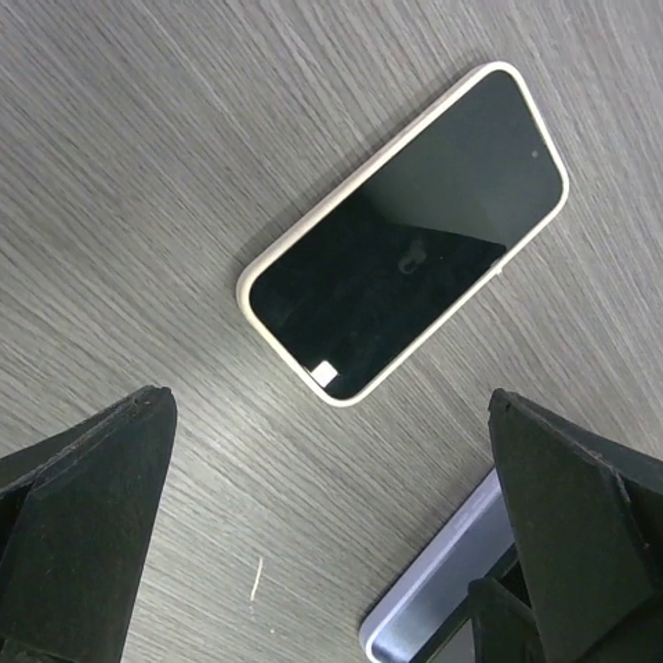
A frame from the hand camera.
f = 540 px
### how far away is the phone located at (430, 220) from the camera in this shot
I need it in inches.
I'd say 8.8 inches.

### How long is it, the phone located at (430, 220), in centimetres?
Roughly 15.0 centimetres at its longest.

